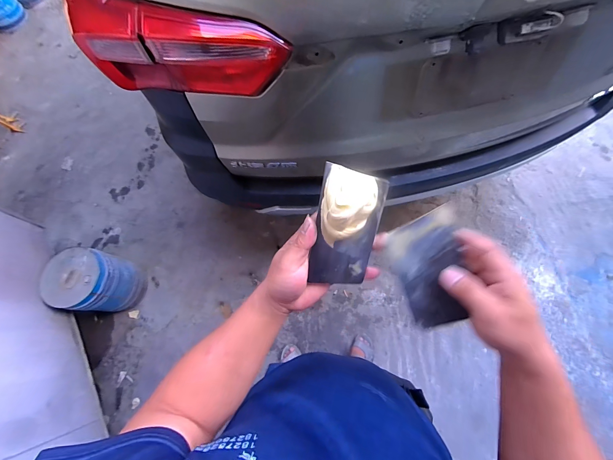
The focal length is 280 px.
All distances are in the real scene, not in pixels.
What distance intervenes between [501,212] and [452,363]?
832 mm

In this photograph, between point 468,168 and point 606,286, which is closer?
point 468,168

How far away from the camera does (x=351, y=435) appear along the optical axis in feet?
0.850

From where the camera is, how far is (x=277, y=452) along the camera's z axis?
237 millimetres

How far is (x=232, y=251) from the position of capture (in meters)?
1.603

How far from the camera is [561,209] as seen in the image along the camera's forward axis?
1.609 metres

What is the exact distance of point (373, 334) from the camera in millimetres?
1382

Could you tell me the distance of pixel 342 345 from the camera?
4.361 ft

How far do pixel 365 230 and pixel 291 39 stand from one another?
1.209 feet

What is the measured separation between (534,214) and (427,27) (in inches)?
57.88

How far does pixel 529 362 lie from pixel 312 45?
531 mm

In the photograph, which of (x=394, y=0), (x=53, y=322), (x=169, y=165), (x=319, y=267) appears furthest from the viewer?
(x=169, y=165)

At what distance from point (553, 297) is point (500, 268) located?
1.554 metres

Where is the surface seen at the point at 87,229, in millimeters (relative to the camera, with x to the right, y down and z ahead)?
(-1205, -1, 1557)

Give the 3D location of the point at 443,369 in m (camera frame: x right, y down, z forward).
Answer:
(0.625, 0.634, 1.291)

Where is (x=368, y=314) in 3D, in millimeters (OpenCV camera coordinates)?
(311, 427, 1427)

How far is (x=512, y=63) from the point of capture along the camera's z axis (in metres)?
0.604

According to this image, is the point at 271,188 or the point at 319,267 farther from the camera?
the point at 271,188

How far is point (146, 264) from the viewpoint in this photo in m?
1.524

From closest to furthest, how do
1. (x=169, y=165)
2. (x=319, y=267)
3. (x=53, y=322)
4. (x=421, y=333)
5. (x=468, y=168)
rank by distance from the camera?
(x=319, y=267) < (x=468, y=168) < (x=53, y=322) < (x=421, y=333) < (x=169, y=165)

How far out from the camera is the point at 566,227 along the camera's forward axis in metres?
1.560

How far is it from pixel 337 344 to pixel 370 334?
0.567 ft

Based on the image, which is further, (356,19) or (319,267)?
(356,19)
